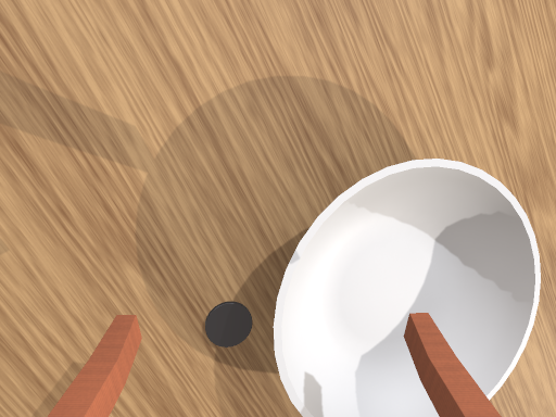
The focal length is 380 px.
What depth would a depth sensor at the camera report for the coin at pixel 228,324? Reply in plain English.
I'd estimate 15.6 centimeters.

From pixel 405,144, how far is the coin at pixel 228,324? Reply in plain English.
It's about 10.8 centimeters.

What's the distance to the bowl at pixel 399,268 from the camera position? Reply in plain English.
That's 17.2 centimeters.

